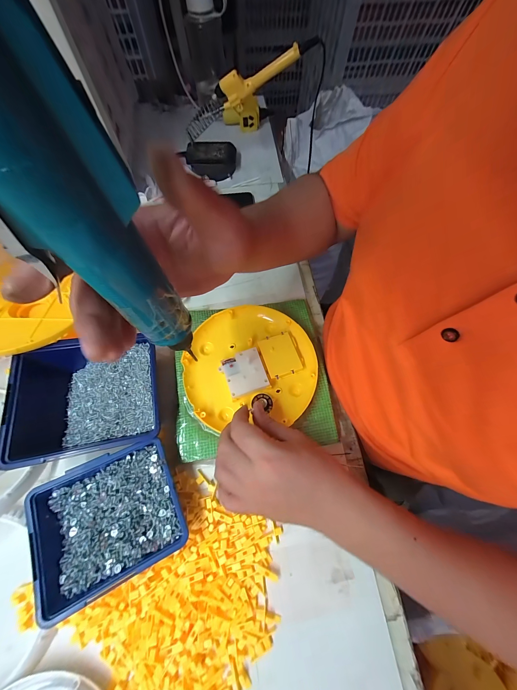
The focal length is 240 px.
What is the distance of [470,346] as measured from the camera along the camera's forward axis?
17.7cm

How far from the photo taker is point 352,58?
45.57 inches

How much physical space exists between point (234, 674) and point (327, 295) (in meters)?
1.202

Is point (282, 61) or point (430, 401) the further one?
point (282, 61)

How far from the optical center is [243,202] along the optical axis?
51.7cm

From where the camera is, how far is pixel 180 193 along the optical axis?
10.8 centimetres

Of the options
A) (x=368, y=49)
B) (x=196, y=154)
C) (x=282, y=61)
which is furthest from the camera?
(x=368, y=49)

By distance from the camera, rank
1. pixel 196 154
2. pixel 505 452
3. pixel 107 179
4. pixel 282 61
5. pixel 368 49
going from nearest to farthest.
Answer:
pixel 107 179, pixel 505 452, pixel 282 61, pixel 196 154, pixel 368 49

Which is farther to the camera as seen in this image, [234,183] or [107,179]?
[234,183]

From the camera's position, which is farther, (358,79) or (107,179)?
(358,79)

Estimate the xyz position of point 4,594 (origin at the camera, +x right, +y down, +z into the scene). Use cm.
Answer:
(-29.3, 28.7, 27.6)

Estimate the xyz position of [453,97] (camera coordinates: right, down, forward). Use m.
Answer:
(0.150, -0.191, 0.185)

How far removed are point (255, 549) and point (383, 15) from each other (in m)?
1.916

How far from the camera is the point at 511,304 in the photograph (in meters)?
0.147

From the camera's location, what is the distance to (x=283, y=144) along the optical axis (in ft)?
2.046

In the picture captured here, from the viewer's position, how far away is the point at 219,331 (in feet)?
1.201

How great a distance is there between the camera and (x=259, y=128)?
60.8 centimetres

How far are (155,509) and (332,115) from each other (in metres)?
1.037

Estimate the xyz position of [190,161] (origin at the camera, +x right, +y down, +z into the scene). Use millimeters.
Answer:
(-149, -400, 522)

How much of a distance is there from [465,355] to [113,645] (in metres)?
0.446

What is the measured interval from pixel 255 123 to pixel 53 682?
0.980 meters

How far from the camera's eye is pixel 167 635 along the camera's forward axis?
24.8 centimetres

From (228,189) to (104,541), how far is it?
0.617 meters
